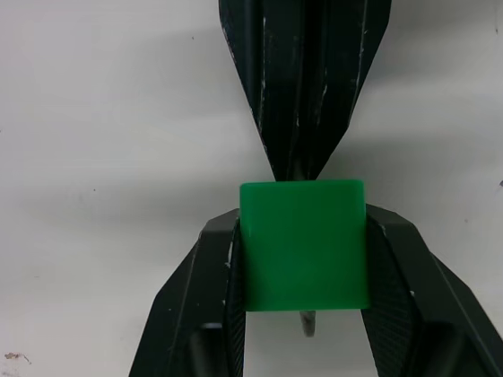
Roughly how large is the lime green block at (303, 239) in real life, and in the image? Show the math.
True size ≈ 2.8 cm
Endpoints: (302, 181), (306, 309)
Size in the image = √((306 - 302)² + (309 - 181)²) = 128 px
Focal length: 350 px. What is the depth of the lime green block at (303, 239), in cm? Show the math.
Distance = focal length × true size / size in the image = 350 × 2.8 / 128 = 7.7 cm
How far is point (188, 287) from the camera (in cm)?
6.3
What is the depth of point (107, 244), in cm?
10.6
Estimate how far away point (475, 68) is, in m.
0.11
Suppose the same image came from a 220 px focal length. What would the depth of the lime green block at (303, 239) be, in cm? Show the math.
Distance = focal length × true size / size in the image = 220 × 2.8 / 128 = 4.8 cm
